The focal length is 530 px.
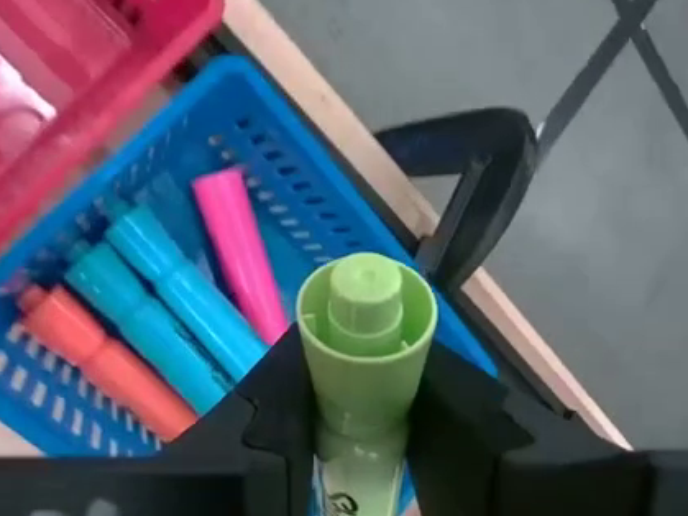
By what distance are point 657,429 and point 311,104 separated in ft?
6.96

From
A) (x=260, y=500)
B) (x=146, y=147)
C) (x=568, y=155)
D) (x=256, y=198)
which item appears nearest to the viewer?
(x=260, y=500)

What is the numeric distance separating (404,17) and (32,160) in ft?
4.07

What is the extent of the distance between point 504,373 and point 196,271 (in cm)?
16.5

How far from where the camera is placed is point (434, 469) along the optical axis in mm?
81

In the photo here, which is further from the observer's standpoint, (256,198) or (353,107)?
(353,107)

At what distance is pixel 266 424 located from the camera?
6.5 centimetres

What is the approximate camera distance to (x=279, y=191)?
18.7 centimetres

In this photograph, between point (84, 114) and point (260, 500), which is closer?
point (260, 500)

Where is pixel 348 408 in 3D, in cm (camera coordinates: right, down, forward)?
(0.1, 2.1, 7.5)

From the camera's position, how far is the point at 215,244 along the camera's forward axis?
19.5 centimetres

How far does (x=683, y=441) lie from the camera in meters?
2.01

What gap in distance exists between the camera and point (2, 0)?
164 mm

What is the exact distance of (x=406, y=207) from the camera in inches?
9.71

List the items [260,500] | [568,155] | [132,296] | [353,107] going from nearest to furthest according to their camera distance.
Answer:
[260,500] → [132,296] → [353,107] → [568,155]

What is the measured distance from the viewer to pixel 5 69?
0.545 ft

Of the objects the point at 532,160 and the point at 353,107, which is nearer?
the point at 532,160

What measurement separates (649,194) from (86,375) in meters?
1.95

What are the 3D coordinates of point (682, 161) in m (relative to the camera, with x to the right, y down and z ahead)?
(1.130, -0.323, 1.864)

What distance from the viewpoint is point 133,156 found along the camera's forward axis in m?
0.14

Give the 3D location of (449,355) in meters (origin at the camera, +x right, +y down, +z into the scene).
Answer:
(0.017, 0.016, 0.089)

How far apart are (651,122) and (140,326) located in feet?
6.40

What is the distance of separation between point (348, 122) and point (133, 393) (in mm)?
139
